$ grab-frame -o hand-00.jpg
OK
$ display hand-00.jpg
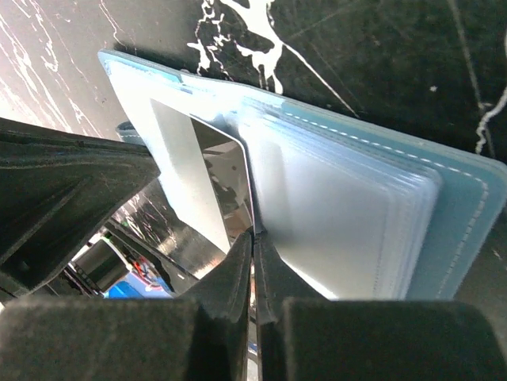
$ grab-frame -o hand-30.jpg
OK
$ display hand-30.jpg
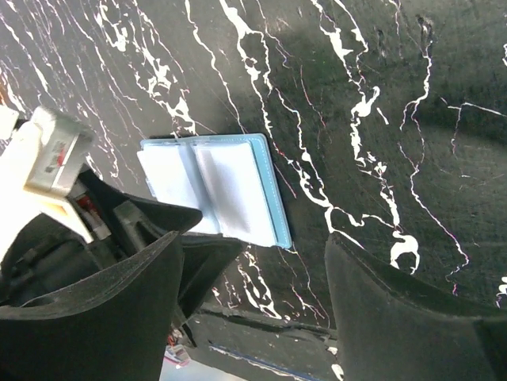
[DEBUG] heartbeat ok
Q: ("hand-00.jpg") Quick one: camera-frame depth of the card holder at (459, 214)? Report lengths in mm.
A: 78
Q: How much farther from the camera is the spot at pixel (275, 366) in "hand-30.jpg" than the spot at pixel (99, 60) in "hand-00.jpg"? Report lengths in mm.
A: 284
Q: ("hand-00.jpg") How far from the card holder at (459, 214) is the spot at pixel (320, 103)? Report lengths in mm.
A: 44
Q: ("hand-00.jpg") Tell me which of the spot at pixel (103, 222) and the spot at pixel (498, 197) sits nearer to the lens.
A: spot at pixel (498, 197)
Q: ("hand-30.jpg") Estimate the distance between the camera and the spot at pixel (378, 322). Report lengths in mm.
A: 83
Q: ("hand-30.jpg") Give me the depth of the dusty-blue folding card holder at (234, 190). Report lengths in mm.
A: 296
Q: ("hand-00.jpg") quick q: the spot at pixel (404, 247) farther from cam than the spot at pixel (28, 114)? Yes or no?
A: No.
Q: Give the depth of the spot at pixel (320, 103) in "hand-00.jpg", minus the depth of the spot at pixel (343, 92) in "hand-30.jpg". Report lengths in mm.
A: -113
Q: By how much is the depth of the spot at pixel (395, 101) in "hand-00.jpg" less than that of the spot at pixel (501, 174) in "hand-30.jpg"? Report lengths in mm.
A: 98
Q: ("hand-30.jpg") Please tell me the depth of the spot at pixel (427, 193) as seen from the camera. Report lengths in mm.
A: 206
